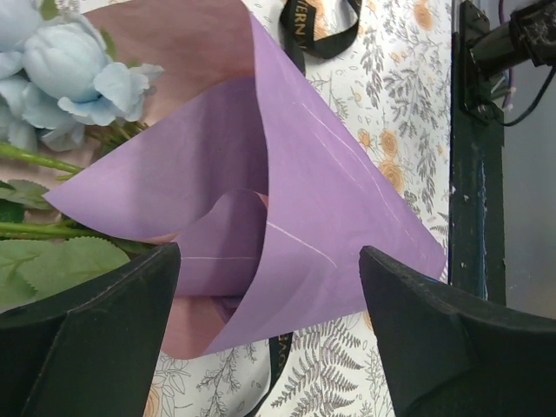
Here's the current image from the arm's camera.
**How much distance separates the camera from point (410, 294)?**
About 9.5 cm

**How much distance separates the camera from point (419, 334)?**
About 9.0 cm

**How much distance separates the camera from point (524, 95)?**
About 59.8 cm

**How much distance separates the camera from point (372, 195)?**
About 22.0 cm

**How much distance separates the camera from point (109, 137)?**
About 22.3 cm

